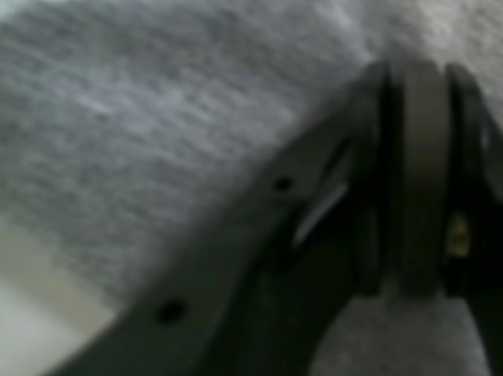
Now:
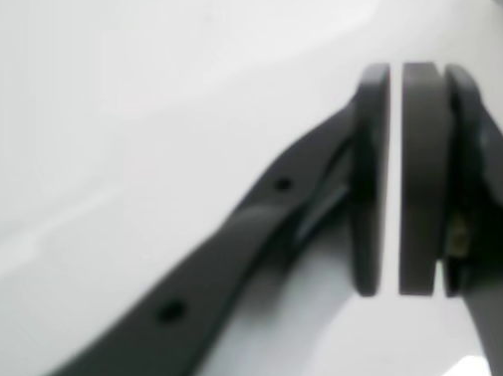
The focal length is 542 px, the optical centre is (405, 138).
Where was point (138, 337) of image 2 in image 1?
on the gripper
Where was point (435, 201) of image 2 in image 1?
on the gripper
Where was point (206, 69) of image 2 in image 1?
out of view
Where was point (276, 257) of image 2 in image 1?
on the gripper
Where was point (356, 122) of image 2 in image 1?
on the gripper
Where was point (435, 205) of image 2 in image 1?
on the gripper
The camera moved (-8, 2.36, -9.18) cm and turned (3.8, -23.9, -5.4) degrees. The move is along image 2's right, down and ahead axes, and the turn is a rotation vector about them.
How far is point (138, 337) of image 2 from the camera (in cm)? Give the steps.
Same point in image 1: it moves with the camera, so can't triangulate
Depth ≈ 5.9 cm
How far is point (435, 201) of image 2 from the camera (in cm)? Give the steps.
Same point in image 1: it moves with the camera, so can't triangulate
Depth ≈ 9.6 cm
